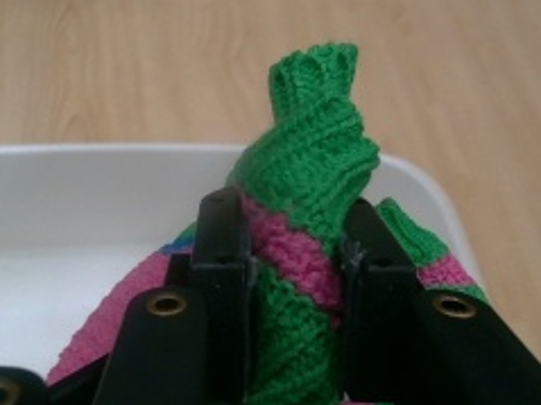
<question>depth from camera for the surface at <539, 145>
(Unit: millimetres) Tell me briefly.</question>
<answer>From the viewpoint of this photo, the surface at <539, 145> is 425 millimetres away.</answer>
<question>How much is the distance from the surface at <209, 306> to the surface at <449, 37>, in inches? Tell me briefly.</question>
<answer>The surface at <209, 306> and the surface at <449, 37> are 17.5 inches apart.</answer>
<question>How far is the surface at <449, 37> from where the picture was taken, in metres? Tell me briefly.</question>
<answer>Looking through the camera, the surface at <449, 37> is about 0.453 metres away.</answer>
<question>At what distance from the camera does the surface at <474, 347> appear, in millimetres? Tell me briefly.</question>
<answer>The z-distance from the camera to the surface at <474, 347> is 63 millimetres.</answer>
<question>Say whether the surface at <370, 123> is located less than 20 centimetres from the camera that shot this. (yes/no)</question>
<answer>No</answer>
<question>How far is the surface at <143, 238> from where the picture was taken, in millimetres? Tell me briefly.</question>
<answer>In this image, the depth of the surface at <143, 238> is roughly 277 millimetres.</answer>
